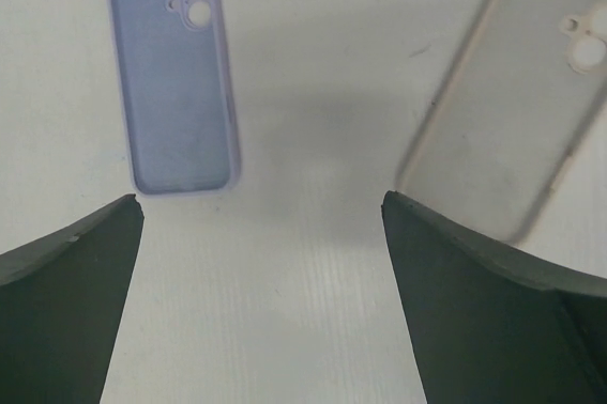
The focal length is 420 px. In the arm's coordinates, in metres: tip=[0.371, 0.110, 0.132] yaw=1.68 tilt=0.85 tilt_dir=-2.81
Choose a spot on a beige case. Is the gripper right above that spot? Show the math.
Beige case: at (522, 96)
Where the gripper would land: (310, 169)
Gap right in the image ≈ 0.118 m
Gap up in the image ≈ 0.042 m
Image right, in the arm's axes = (cos(yaw), sin(yaw)) = (cos(1.68), sin(1.68)) = (-0.109, 0.994)
Image up, in the arm's axes = (-sin(yaw), cos(yaw)) = (-0.994, -0.109)
Move = gap right * image right + gap up * image up = 0.118 * (-0.109, 0.994) + 0.042 * (-0.994, -0.109) = (-0.055, 0.113) m
Goal = tip + move = (0.371, 0.110) + (-0.055, 0.113) = (0.316, 0.223) m
Distance to move = sqrt((-0.055)^2 + 0.113^2) = 0.126 m
Lined up (within 0.02 m)? 0.126 >= 0.02, so no
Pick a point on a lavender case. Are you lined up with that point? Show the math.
Lavender case: at (170, 40)
Where the gripper would land: (310, 169)
Gap right in the image ≈ -0.092 m
Gap up in the image ≈ 0.085 m
Image right, in the arm's axes = (cos(yaw), sin(yaw)) = (cos(1.68), sin(1.68)) = (-0.109, 0.994)
Image up, in the arm's axes = (-sin(yaw), cos(yaw)) = (-0.994, -0.109)
Move = gap right * image right + gap up * image up = -0.092 * (-0.109, 0.994) + 0.085 * (-0.994, -0.109) = (-0.074, -0.101) m
Goal = tip + move = (0.371, 0.110) + (-0.074, -0.101) = (0.297, 0.009) m
Distance to move = sqrt((-0.074)^2 + (-0.101)^2) = 0.125 m
Lined up (within 0.02 m)? 0.125 >= 0.02, so no
